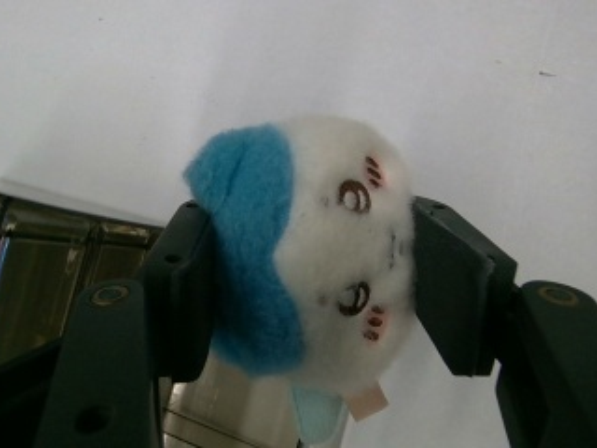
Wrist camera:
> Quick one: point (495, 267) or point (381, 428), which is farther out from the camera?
point (381, 428)
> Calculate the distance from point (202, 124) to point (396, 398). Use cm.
~15.3 cm
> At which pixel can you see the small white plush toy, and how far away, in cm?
(310, 256), 7.2 cm
